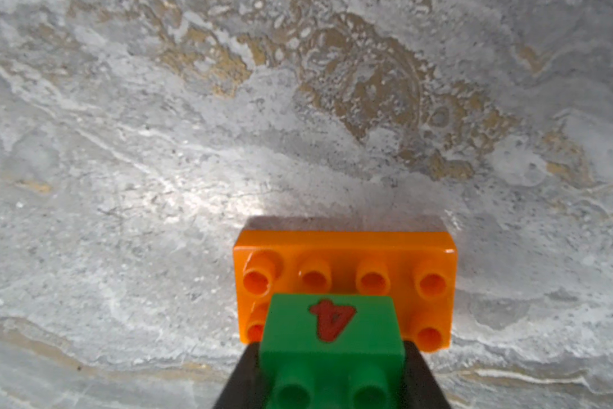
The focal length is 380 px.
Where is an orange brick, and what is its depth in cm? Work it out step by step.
Pixel: (401, 265)
Endpoints: (237, 289), (453, 291)
Size in pixels = sqrt((453 - 237)^2 + (291 - 289)^2) = 216 px
Physical size: about 5.9 cm
Distance = focal length * physical size / size in pixels = 380 * 5.9 / 216 = 10.4 cm
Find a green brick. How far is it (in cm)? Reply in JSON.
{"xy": [334, 382], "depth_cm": 8.1}
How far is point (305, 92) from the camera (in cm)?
10.5
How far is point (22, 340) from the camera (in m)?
0.130
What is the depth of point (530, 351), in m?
0.124
